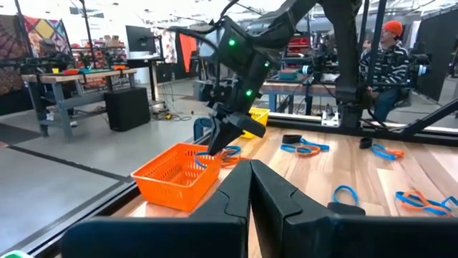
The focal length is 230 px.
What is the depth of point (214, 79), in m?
0.39
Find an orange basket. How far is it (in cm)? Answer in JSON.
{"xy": [167, 193], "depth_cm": 36.0}
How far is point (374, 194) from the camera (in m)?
0.41
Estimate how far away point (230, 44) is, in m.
0.36
